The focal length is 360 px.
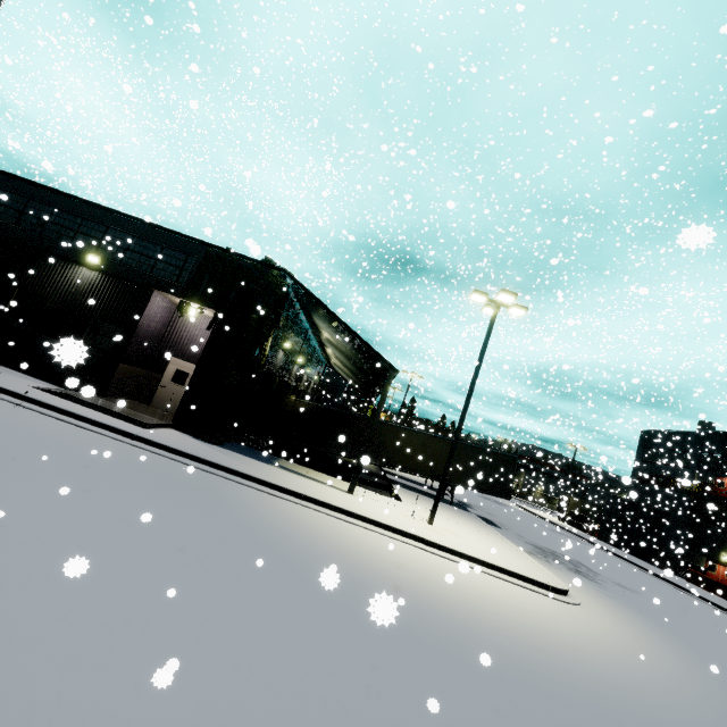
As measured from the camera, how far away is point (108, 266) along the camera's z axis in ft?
52.2

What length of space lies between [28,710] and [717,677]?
14.7 meters

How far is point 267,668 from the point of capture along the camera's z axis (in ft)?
13.7

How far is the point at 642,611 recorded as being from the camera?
1397 centimetres

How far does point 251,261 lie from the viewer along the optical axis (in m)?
16.0

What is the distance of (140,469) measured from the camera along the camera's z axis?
9.34 m

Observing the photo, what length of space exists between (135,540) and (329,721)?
4.07m

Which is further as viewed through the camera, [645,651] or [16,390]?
[16,390]

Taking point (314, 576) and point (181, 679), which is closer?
point (181, 679)

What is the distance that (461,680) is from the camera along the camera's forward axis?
209 inches

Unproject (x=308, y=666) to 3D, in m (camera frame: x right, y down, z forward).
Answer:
(-0.67, 3.71, 4.45)

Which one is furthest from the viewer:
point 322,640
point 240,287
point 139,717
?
point 240,287

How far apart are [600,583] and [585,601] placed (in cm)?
556

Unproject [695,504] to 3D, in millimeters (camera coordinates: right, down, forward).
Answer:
(35020, 14906, 38312)

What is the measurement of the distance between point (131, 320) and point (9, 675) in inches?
589

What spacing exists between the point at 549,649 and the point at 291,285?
15230 mm

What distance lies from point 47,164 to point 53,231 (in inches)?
534

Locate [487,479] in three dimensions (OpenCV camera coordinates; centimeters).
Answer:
(778, 729, 2275)

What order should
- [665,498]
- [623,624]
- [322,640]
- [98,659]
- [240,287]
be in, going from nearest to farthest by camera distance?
1. [98,659]
2. [322,640]
3. [623,624]
4. [240,287]
5. [665,498]

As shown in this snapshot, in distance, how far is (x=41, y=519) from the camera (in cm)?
552

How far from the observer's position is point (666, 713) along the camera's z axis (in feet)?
21.6

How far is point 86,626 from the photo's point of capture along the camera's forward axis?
3.85 m
